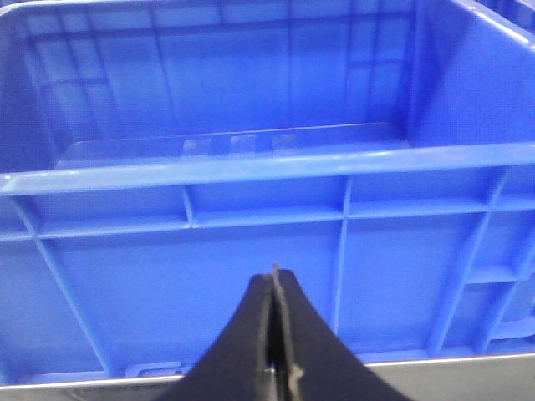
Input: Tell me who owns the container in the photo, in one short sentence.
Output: I can't tell who owns it from the photo.
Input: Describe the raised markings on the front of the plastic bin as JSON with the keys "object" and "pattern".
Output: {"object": "plastic bin", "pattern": "raised vertical and horizontal ribs"}
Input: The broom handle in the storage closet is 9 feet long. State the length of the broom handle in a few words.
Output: 9 feet
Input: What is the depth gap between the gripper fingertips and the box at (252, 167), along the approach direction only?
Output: 5.7 centimeters.
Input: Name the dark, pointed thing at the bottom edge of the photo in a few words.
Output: The gripper's fingers
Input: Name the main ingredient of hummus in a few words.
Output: Chickpeas
